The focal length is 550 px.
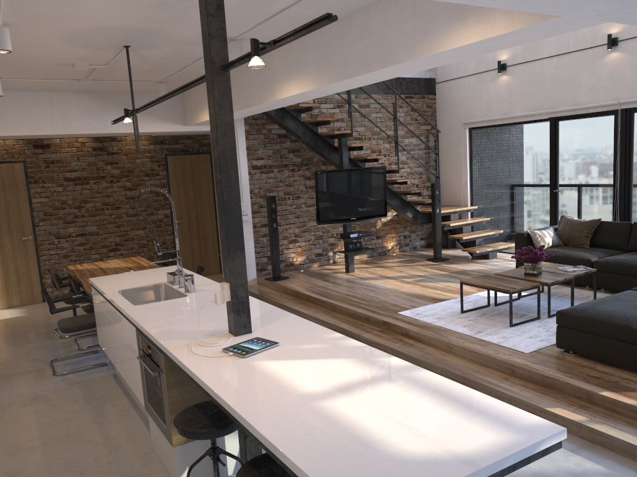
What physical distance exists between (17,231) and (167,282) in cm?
466

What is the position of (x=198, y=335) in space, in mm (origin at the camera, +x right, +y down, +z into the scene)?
(-638, 470, 2940)

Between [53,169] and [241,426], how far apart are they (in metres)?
7.39

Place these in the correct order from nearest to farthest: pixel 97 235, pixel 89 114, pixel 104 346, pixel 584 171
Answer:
pixel 104 346 < pixel 89 114 < pixel 584 171 < pixel 97 235

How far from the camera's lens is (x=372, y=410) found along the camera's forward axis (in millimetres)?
2021

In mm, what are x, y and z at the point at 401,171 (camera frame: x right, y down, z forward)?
(1415, -1285, 9402)

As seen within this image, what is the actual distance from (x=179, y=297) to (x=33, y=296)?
5.08 meters

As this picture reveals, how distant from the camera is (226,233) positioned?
2929 millimetres

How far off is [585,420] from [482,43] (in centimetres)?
240

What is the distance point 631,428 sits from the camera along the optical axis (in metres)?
3.35

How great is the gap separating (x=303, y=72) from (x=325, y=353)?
110 inches

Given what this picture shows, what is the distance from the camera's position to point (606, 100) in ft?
23.2

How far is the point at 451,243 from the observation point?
962cm

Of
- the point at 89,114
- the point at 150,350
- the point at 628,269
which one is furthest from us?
the point at 89,114

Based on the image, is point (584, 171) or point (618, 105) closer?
point (618, 105)

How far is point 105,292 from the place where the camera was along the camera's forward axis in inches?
172

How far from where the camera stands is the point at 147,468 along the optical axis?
344cm

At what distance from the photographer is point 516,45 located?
3.21 m

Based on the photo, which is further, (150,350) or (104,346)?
(104,346)

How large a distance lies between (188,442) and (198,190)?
6.72 metres

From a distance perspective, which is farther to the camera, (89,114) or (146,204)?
(146,204)

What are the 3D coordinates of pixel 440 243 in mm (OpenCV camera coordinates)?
(1895, -59, 8550)

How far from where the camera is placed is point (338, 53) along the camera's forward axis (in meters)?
4.17
